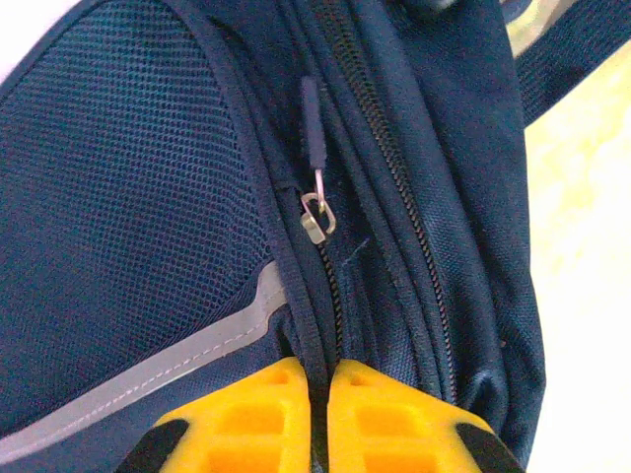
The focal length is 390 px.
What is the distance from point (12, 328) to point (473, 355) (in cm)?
17.2

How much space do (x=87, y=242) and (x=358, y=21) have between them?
0.12 metres

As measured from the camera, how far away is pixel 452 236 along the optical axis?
0.370 feet

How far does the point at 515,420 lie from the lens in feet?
0.47

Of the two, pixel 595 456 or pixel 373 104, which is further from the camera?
pixel 595 456

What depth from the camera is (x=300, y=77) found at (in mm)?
106

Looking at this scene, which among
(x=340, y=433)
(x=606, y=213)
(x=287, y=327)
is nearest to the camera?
(x=340, y=433)

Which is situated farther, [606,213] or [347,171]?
[606,213]

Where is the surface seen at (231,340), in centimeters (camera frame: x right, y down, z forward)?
(-2.4, 2.9, 10.9)

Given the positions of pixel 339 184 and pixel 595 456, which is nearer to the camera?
pixel 339 184

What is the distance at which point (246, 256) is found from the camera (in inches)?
4.25

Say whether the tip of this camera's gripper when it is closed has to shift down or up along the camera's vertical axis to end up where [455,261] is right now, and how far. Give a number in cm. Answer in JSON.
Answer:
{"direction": "up", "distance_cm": 2.2}

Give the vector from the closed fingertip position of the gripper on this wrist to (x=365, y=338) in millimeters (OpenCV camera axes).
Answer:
(12, -3, 5)

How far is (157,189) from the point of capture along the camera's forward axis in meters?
0.13

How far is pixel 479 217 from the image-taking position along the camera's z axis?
12.3 centimetres

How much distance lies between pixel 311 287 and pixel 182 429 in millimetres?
40

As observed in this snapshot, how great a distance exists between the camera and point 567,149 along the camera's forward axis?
0.15 metres

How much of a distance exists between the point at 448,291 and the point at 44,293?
14.7 centimetres

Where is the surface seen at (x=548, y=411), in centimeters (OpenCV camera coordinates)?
(9.8, 7.4, 16.2)

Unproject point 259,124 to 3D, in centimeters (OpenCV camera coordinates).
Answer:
(-1.5, -3.1, 10.6)

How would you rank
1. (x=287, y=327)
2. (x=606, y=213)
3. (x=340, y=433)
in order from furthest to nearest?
(x=606, y=213), (x=287, y=327), (x=340, y=433)

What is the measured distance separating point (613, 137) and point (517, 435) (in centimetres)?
11.9

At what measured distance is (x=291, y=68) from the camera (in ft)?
0.35

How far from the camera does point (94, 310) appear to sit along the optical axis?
0.14 meters

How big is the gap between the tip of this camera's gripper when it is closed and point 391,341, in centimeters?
2.1

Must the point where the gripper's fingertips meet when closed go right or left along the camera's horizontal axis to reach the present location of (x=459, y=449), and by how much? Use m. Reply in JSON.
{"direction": "right", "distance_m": 0.020}

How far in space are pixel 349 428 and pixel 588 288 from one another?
0.457 ft
